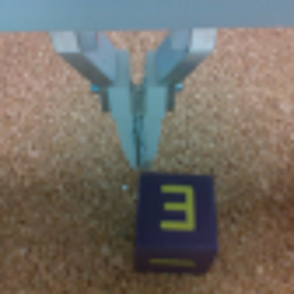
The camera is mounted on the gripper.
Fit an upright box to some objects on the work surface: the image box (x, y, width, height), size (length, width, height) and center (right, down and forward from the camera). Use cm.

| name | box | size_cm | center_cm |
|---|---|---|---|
| purple cube | [136, 172, 81, 101] | [3.7, 3.3, 3.5] | [1.2, 3.6, 17.2] |

